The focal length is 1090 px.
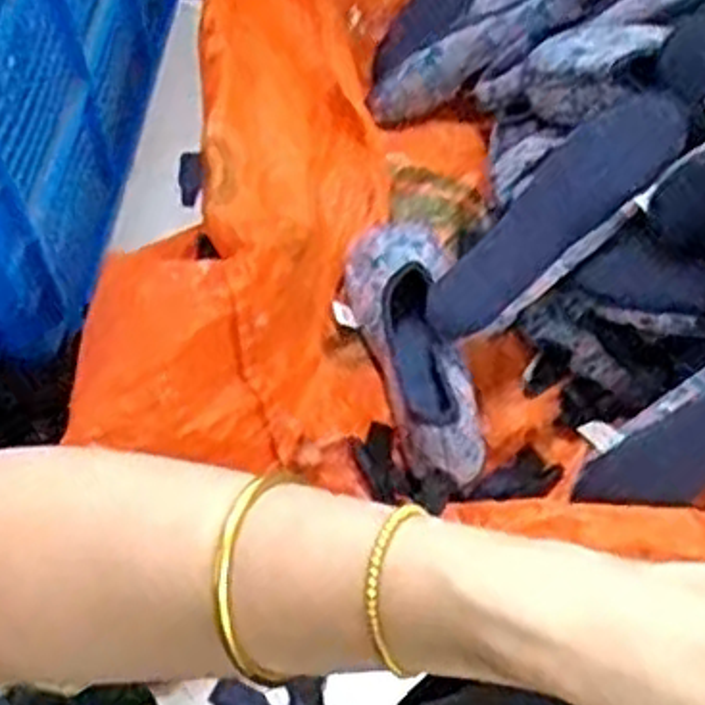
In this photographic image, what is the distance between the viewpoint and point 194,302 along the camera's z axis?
794mm

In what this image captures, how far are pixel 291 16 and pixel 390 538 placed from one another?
3.282 ft

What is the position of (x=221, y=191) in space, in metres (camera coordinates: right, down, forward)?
(-0.108, -0.133, 0.906)

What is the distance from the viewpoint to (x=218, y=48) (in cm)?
103.1

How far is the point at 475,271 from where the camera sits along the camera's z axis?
94.6 cm

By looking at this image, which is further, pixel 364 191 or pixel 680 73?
pixel 364 191

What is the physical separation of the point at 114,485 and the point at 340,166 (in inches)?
30.76

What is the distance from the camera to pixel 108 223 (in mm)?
1086

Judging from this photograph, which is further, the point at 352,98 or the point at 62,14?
the point at 352,98

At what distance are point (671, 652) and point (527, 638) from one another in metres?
0.032

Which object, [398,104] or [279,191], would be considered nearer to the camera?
[279,191]

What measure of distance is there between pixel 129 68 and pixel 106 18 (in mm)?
67

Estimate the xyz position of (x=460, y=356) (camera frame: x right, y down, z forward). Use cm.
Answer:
(9.1, 0.3, 92.8)

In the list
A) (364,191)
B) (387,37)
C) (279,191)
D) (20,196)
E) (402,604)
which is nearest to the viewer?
(402,604)

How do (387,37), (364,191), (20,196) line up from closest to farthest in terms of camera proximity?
(20,196)
(364,191)
(387,37)

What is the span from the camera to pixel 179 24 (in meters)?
1.239

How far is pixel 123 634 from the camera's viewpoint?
31.6 centimetres

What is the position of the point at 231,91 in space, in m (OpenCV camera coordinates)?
(-0.111, -0.240, 1.008)

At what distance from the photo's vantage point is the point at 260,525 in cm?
29.5

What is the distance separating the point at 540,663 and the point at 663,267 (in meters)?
0.686

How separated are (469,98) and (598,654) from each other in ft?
3.060

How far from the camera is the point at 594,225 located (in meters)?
0.903

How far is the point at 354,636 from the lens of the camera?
11.17 inches
